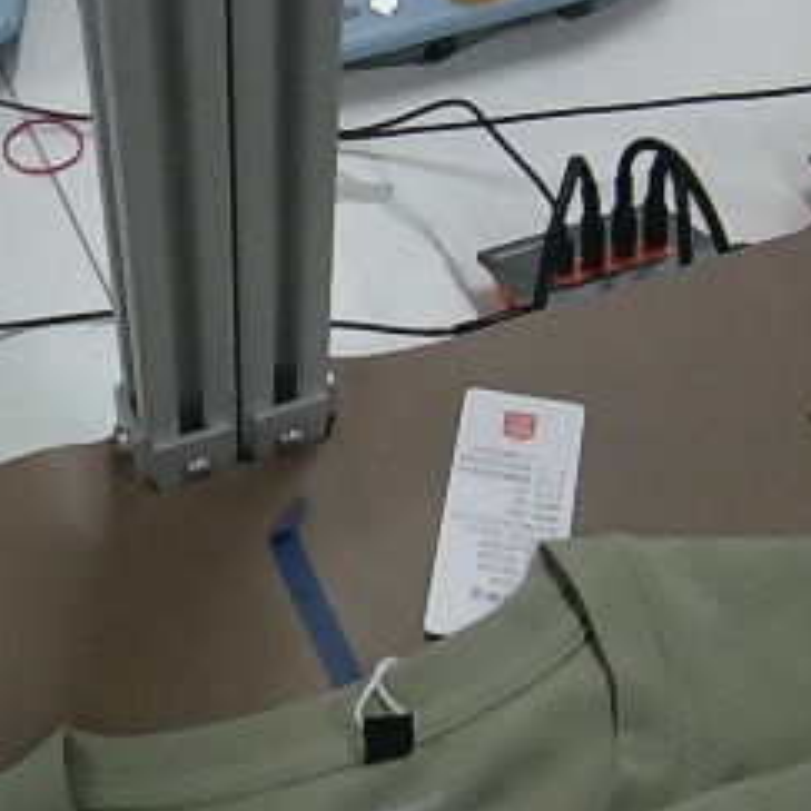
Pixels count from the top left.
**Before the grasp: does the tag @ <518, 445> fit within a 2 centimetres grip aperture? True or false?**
false

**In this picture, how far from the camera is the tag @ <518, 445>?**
around 51.4 centimetres

